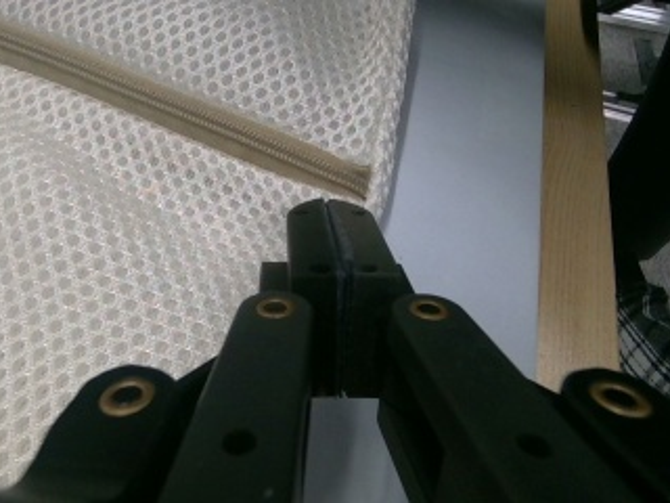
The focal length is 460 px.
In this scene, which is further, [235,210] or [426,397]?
[235,210]

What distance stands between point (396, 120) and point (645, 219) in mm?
272

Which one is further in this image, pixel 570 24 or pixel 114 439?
pixel 570 24

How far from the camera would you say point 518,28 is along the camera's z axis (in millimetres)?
177

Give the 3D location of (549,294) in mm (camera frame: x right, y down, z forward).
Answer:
(63, 13, 139)

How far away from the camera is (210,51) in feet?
0.427

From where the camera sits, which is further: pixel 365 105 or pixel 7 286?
pixel 365 105

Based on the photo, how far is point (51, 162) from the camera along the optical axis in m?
0.107

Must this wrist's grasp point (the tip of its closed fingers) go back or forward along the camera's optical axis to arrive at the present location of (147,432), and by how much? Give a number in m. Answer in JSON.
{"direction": "back", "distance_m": 0.062}

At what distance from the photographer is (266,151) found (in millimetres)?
117

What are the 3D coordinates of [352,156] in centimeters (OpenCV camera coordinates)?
(0.4, -2.5, 12.2)

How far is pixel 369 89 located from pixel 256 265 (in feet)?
0.226

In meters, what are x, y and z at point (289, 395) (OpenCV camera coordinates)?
(-0.006, 0.018, 0.056)

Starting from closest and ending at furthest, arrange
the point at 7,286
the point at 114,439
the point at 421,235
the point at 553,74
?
the point at 114,439 → the point at 7,286 → the point at 421,235 → the point at 553,74

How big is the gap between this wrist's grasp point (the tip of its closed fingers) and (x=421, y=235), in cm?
2.7

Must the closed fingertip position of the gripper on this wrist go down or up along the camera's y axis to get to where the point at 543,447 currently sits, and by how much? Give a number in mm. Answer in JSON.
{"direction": "down", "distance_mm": 19}

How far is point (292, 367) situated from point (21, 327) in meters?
0.067

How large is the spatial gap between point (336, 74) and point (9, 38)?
9.5 centimetres

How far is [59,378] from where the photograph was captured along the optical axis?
87mm

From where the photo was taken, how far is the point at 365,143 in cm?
12.5

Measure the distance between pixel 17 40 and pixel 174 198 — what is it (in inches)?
2.80

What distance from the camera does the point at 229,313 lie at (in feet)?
0.320

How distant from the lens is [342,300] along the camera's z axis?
7.9cm

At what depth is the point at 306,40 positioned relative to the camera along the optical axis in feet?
0.470

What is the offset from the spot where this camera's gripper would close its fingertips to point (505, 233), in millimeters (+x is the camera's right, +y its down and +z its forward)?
(47, -7, 18)

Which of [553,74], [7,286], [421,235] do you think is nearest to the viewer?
[7,286]

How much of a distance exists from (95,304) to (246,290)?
0.033 m
